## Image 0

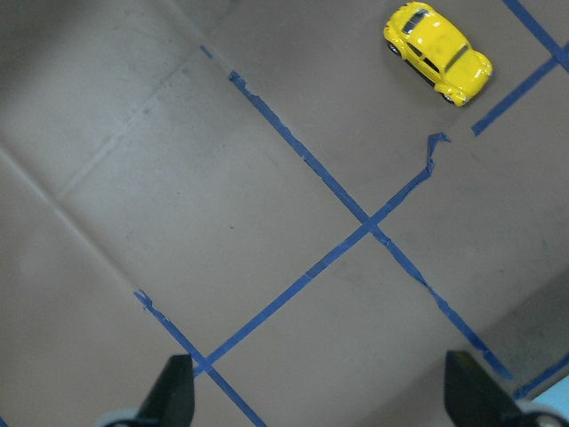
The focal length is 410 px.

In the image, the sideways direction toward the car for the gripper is right.
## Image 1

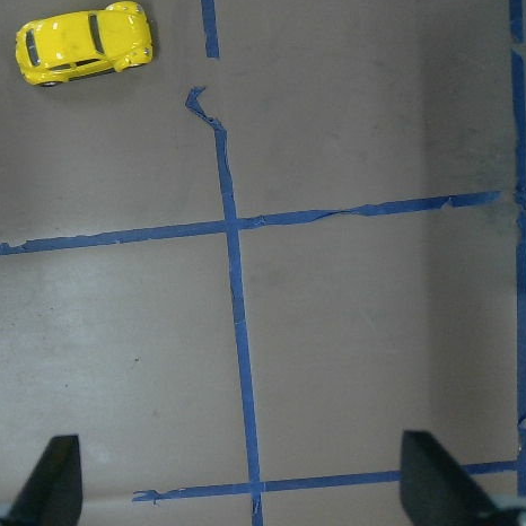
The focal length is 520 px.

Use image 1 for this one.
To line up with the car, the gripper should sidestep left.
